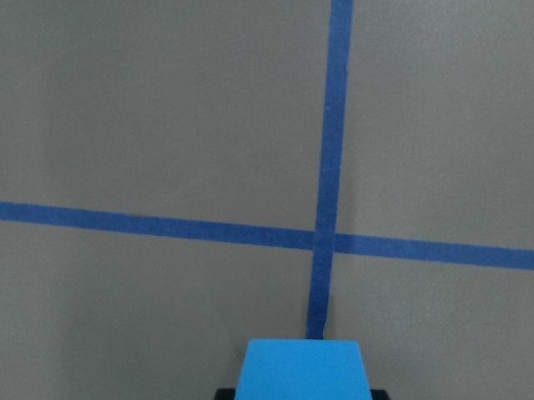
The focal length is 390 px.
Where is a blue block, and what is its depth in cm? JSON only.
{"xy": [282, 370], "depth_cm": 14.4}
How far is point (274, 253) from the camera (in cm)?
19.4
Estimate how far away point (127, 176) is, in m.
0.195
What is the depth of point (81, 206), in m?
0.199
